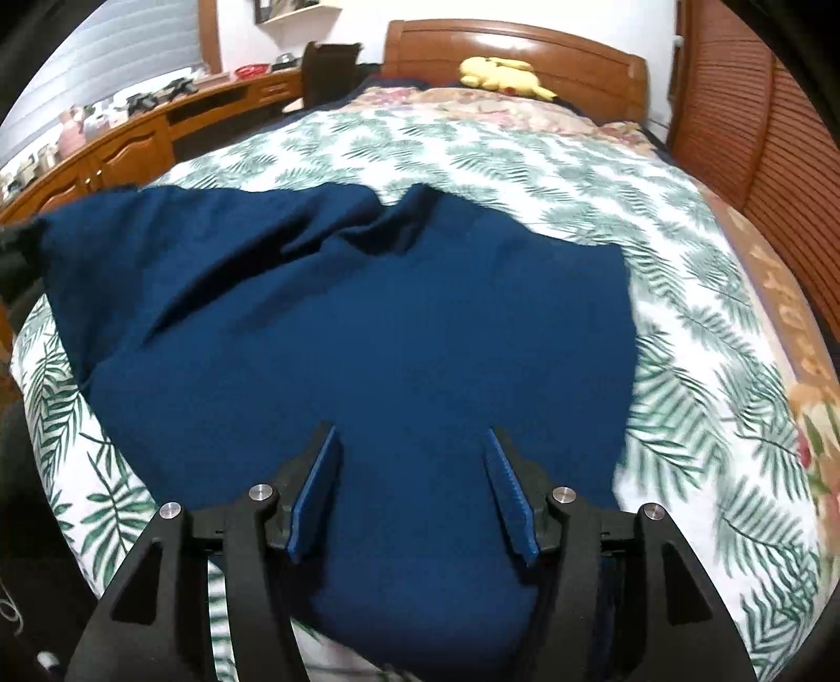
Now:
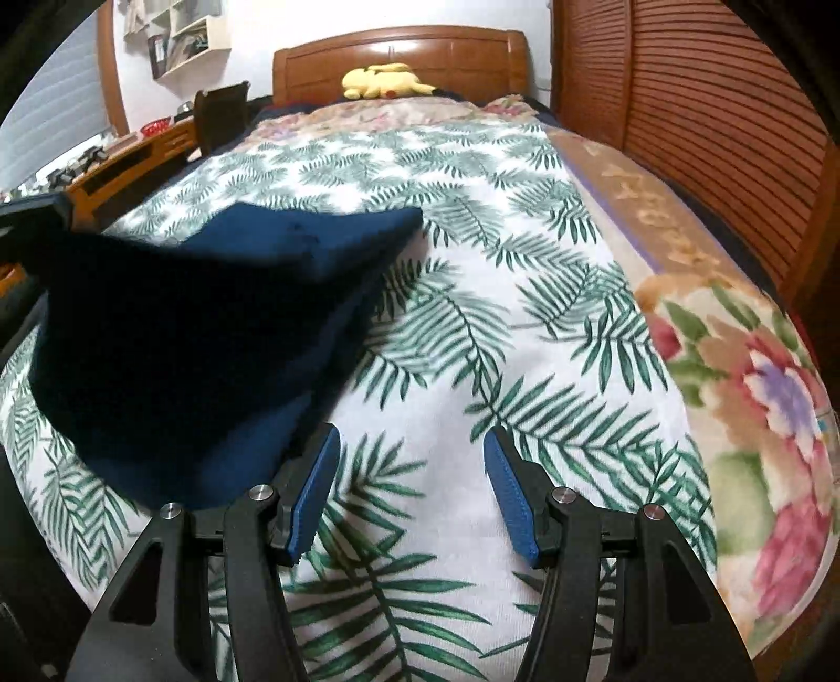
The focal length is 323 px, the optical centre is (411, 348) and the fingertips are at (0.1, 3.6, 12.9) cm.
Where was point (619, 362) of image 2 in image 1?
[782, 469]
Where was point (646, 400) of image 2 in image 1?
[798, 508]
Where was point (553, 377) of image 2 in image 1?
[747, 477]
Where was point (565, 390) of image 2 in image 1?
[755, 490]
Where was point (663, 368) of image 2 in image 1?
[805, 480]
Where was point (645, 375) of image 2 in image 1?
[796, 485]
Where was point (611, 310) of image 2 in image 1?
[776, 415]
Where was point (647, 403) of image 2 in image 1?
[799, 511]
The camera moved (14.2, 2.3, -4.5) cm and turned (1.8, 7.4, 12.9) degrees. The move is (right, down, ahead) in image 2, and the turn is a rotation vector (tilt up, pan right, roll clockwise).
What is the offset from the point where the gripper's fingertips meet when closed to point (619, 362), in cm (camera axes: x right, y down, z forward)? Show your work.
Match in image 1: (782, 469)
Lens distortion: too large to triangulate
Depth ≈ 17.7 cm
Right of the camera ≈ 13.4 cm
Down from the camera ≈ 0.9 cm
From the fingertips = (right, down, depth) - fingertips = (13.4, 0.9, 17.7) - (0.1, 3.6, 12.9) = (13.3, -2.7, 4.8) cm
Between the fingers? no
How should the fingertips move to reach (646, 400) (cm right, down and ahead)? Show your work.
Match in image 1: (798, 508)
Lens distortion: too large to triangulate
Depth ≈ 14.4 cm
Right of the camera ≈ 13.1 cm
Down from the camera ≈ 2.9 cm
From the fingertips = (right, down, depth) - fingertips = (13.1, 2.9, 14.4) - (0.1, 3.6, 12.9) = (13.0, -0.7, 1.5) cm
Between the fingers? no
